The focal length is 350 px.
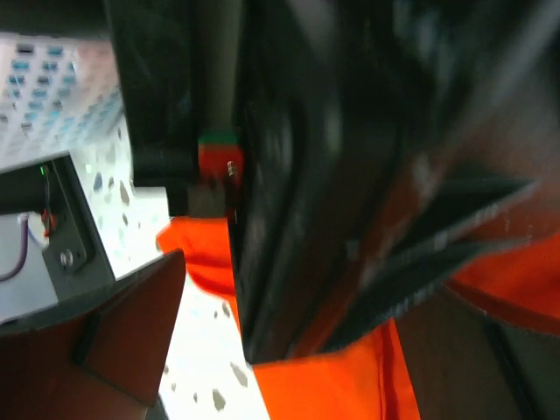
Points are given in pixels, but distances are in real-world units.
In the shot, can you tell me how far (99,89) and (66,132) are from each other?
4.6 cm

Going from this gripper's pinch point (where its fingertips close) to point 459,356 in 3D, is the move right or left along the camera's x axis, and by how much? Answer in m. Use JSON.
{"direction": "right", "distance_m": 0.044}

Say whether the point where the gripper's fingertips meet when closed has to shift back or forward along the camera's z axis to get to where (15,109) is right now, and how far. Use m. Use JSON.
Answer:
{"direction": "forward", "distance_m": 0.040}

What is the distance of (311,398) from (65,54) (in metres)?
0.234

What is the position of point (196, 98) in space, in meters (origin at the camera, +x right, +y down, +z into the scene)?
(-0.015, -0.019, 0.055)

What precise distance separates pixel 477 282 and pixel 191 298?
200 millimetres

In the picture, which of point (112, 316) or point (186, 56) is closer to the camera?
point (186, 56)

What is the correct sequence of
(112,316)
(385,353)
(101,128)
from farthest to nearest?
(101,128)
(385,353)
(112,316)

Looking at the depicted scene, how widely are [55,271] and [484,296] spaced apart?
43.1 centimetres

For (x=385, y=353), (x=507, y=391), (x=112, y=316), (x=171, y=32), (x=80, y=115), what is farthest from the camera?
(x=80, y=115)

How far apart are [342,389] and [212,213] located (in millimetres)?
159

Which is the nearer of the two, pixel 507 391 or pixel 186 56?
pixel 186 56

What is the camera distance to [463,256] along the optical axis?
0.074 m

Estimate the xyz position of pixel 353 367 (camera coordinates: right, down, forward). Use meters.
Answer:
(0.034, 0.079, 0.176)

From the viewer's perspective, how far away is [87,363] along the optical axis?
7.6 centimetres

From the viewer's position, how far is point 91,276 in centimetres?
34.4

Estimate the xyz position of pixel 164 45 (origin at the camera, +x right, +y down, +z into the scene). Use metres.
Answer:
(-0.016, -0.022, 0.045)

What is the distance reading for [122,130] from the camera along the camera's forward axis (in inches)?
10.99

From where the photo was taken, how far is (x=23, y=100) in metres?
0.188

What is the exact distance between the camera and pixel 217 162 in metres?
0.061

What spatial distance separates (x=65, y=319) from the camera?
7.3 centimetres

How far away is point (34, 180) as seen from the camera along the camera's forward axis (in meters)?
0.331

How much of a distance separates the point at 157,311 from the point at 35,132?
0.591 feet

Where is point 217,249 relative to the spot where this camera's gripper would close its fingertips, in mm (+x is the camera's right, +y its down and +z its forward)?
(-42, 3, 64)

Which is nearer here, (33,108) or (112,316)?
(112,316)

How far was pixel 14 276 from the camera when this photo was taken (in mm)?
460

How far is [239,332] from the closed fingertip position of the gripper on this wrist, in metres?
0.111
